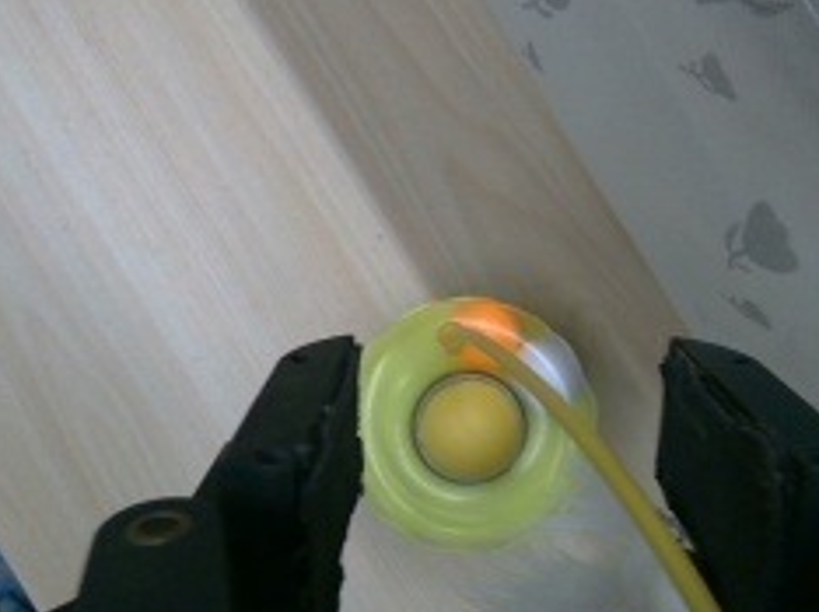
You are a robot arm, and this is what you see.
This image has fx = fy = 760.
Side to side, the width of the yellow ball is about 1.4 inches.
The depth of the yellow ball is 9.6 inches.
